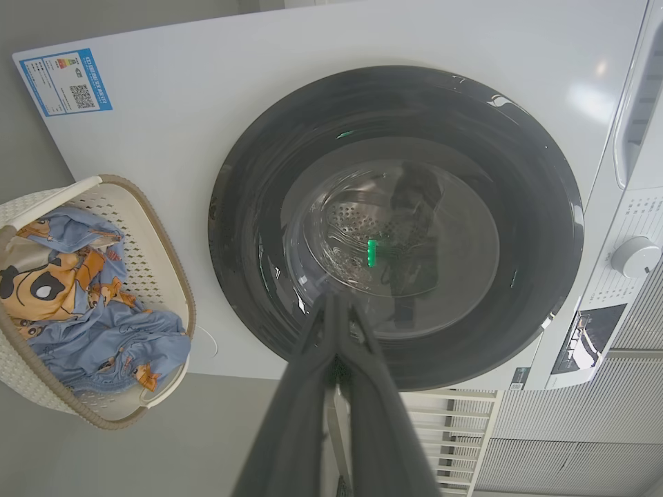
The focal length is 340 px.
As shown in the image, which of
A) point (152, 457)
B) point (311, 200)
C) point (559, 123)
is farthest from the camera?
point (152, 457)

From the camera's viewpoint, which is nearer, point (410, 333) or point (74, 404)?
point (74, 404)

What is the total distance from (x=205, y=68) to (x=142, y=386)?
0.41m

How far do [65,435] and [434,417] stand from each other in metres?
1.70

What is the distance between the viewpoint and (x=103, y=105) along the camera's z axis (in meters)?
0.40

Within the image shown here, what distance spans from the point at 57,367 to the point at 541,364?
2.318 feet

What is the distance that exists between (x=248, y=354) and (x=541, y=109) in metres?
0.59

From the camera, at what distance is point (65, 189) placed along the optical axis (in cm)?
33.9

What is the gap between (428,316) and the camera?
0.53m

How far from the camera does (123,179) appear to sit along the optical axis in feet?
1.37

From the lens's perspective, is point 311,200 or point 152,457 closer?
point 311,200

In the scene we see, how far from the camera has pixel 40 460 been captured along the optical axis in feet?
1.47

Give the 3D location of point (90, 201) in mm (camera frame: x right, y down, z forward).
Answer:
(-305, -60, 435)

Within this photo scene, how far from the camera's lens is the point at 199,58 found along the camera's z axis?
355 millimetres

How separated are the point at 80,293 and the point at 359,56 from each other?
1.391 ft

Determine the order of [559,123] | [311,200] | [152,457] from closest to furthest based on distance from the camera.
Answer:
[559,123] < [311,200] < [152,457]

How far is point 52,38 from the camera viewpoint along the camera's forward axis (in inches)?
17.42

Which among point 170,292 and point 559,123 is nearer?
point 559,123

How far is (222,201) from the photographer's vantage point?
0.41 m

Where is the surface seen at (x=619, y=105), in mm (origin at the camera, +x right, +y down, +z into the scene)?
(292, -145, 321)

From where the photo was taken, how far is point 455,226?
1.477 feet

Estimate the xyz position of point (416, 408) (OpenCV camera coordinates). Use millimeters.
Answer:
(446, 834, 1770)

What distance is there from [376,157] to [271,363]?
0.44 metres
